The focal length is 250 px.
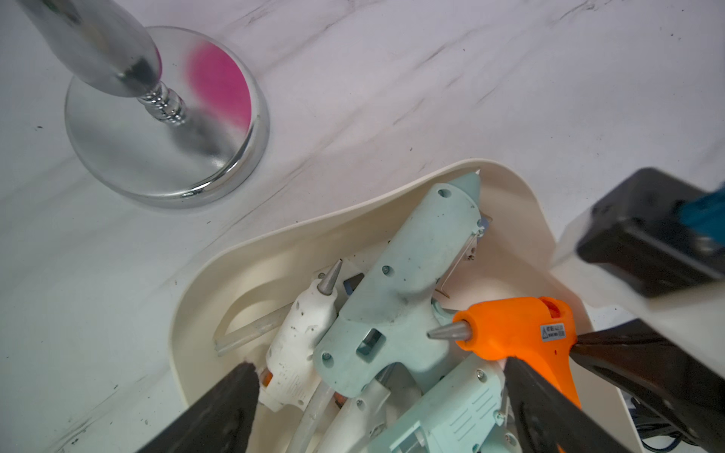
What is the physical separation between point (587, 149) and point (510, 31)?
0.510 ft

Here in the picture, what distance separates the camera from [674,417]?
0.372ft

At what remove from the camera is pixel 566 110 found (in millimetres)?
293

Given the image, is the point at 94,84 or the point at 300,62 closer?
the point at 94,84

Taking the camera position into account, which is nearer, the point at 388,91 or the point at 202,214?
the point at 202,214

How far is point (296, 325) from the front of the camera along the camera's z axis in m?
0.164

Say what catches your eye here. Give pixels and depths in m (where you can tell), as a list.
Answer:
- storage box [275,251]
- orange glue gun [517,333]: 0.137 m
- white glue gun [302,336]: 0.163 m

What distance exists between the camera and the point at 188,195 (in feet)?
0.659

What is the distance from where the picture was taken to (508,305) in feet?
0.466

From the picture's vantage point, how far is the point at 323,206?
234 millimetres

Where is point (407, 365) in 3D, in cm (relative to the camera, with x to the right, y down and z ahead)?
(2.0, 7.8, 15.3)

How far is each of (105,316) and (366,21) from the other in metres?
0.340

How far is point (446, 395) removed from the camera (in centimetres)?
14.0

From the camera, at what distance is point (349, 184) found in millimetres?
241

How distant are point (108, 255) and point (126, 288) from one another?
0.096 feet

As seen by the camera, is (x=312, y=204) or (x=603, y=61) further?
(x=603, y=61)

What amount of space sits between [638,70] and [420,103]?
0.298m

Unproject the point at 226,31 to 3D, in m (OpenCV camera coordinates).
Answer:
(-0.141, -0.175, 0.241)
